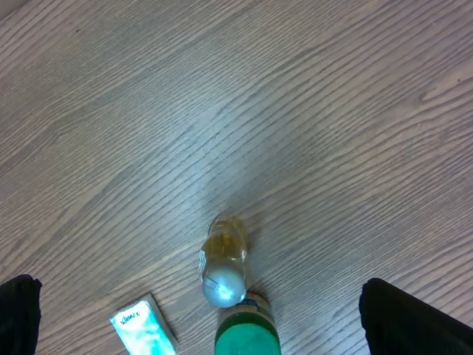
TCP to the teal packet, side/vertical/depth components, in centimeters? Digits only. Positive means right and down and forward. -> -8.3, 24.5, 19.8
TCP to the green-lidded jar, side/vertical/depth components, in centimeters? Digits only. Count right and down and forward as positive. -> 3.6, 19.8, 14.4
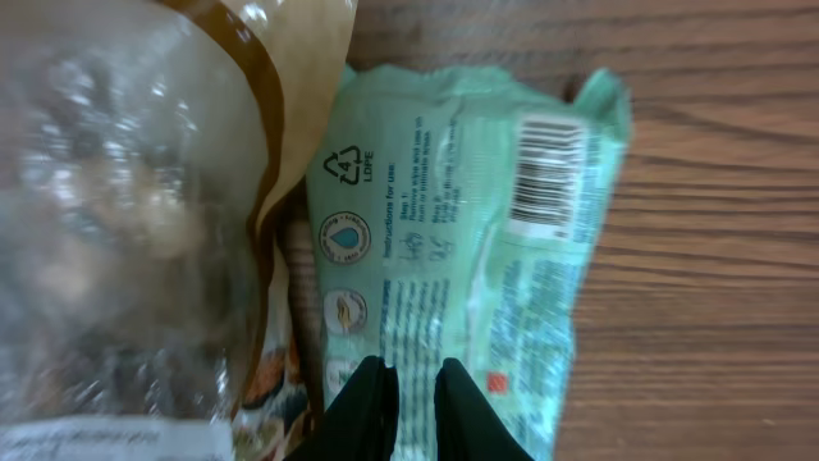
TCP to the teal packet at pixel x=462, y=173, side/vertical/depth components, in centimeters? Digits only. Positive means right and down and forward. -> 1.3, -4.1, 2.3
